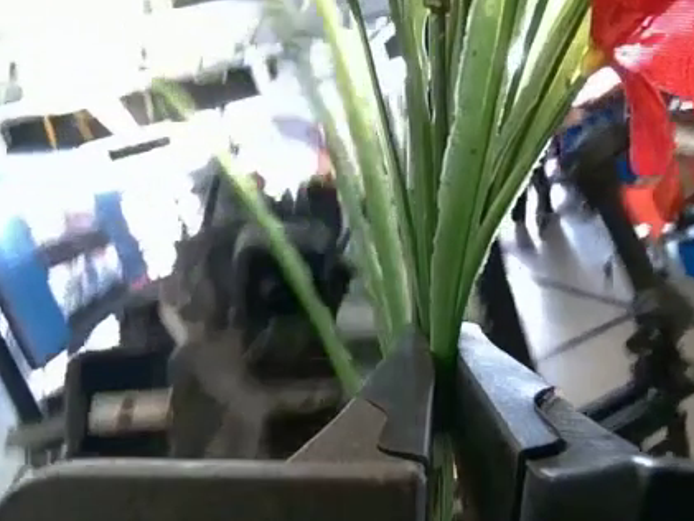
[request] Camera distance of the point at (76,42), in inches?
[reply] ~140.4 in
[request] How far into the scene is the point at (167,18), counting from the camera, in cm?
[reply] ~357.6 cm
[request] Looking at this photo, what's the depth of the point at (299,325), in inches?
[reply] ~10.5 in
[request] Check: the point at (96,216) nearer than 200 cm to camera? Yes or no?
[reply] yes
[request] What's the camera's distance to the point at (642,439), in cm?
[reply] ~72.6 cm
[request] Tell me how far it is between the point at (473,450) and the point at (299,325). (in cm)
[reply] ~19.0 cm
